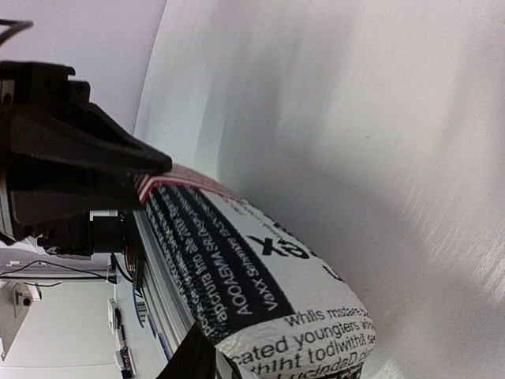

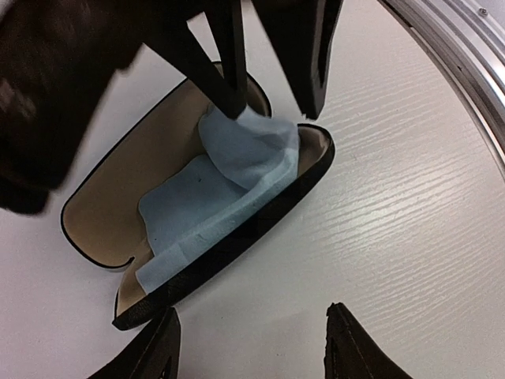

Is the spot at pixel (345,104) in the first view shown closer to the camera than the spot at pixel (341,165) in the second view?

yes

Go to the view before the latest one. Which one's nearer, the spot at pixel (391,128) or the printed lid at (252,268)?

the printed lid at (252,268)

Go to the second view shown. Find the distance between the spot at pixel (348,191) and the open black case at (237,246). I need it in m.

0.082 m

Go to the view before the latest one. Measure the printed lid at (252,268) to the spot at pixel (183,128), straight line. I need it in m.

0.230 m

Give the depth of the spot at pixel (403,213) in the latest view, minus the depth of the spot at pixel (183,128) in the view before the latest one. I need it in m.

-0.126 m

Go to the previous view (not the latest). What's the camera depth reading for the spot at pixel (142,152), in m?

0.117 m

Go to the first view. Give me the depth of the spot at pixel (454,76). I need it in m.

0.067 m

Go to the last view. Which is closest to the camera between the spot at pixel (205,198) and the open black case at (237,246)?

the open black case at (237,246)

